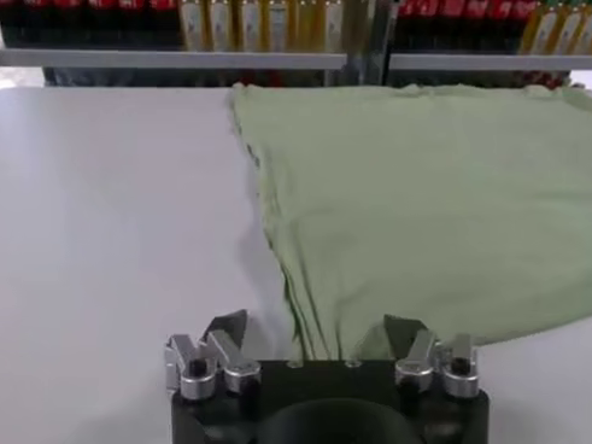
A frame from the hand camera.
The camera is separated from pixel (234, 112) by 50.0 cm.
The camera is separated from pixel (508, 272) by 27.8 cm.
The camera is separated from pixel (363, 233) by 30.6 cm.
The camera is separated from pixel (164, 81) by 122.7 cm.
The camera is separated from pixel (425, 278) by 26.9 cm.
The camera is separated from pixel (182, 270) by 26.8 cm.
